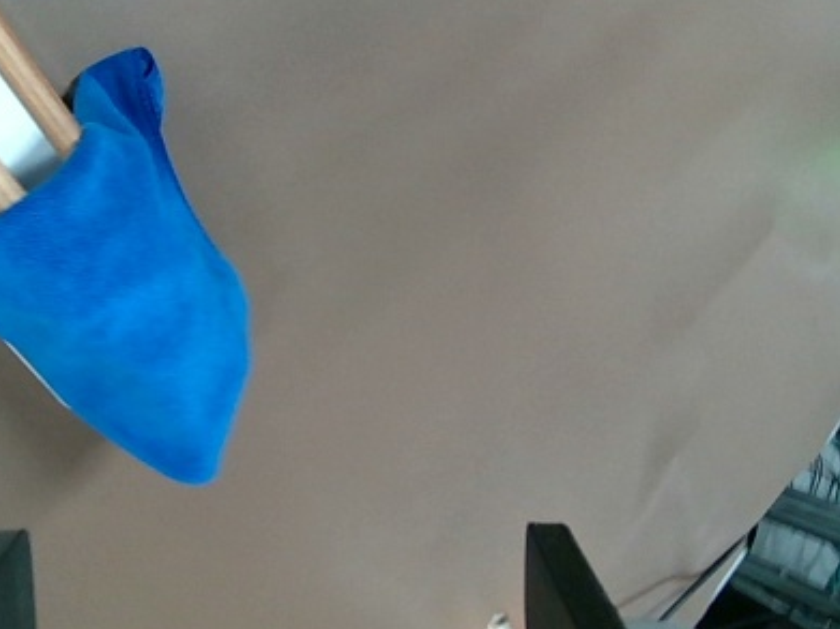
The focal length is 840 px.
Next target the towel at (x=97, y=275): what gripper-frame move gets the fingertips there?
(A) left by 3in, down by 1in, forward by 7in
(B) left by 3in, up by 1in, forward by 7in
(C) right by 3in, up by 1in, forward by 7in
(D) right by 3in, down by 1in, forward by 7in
(B)
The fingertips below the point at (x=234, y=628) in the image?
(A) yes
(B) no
(B)
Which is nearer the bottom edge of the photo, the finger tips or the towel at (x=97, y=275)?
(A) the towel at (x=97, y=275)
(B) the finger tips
(B)
